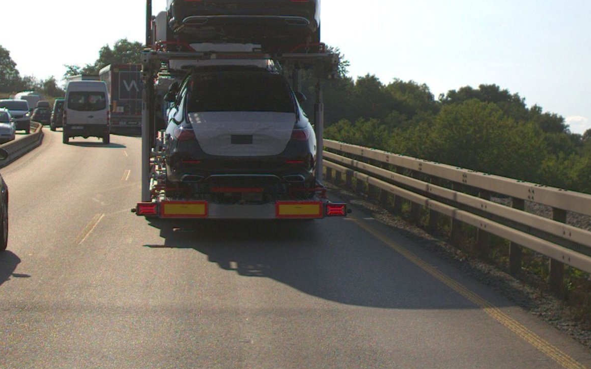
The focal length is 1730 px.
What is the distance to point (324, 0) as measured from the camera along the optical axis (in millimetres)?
20191

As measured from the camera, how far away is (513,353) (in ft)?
37.7

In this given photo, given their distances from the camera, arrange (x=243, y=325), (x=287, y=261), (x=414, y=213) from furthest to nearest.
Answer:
(x=414, y=213) → (x=287, y=261) → (x=243, y=325)

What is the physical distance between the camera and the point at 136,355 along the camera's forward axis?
36.5 feet

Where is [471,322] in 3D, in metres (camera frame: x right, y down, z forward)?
(1.33, 1.04, 13.14)

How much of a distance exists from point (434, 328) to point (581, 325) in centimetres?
118

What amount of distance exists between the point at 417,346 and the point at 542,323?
163 centimetres

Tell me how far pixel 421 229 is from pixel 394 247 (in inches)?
133

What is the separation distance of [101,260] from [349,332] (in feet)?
20.3

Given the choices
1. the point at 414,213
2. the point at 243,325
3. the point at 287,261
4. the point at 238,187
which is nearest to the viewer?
the point at 243,325

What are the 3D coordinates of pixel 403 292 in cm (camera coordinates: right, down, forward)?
(95, 94, 1521)

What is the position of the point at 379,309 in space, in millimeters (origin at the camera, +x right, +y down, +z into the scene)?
(676, 994, 13946)

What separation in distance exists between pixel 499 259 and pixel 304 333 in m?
6.71

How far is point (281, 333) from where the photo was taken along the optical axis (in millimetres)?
12227

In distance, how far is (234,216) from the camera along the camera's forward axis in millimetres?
20346

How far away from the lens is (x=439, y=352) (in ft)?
37.8

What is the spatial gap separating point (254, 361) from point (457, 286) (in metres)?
5.00

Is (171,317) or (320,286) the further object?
(320,286)

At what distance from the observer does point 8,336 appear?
12.0 m

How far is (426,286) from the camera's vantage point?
1566cm

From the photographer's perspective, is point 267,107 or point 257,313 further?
point 267,107

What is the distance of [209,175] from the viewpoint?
20.2m

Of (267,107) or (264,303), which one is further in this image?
(267,107)
